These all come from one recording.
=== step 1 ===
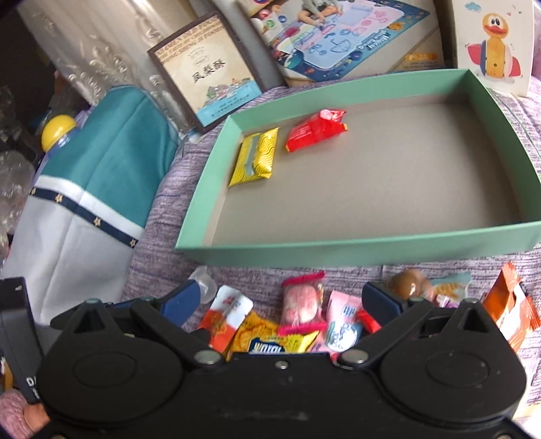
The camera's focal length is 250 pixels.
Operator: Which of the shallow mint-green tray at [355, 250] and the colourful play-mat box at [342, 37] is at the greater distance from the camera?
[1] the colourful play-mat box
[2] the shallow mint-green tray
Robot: 1
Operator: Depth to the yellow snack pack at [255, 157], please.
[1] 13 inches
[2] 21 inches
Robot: 1
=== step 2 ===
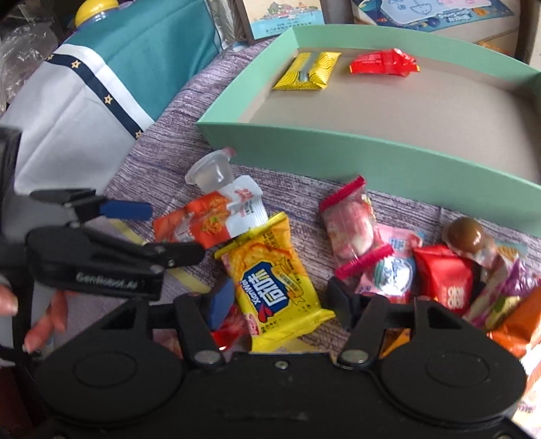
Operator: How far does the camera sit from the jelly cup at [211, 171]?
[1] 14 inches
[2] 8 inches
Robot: 2
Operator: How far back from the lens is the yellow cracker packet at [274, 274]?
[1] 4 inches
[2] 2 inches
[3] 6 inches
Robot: 3
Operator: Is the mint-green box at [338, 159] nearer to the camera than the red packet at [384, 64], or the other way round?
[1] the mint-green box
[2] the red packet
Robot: 1
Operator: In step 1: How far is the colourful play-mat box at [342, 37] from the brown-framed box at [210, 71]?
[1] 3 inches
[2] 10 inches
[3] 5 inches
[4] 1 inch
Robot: 2
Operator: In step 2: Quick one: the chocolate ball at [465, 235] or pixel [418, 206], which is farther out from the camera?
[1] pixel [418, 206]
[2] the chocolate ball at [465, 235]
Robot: 1
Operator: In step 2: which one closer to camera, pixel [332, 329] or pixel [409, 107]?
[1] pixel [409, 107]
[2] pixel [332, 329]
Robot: 2
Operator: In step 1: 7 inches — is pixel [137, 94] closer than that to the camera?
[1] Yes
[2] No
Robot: 2
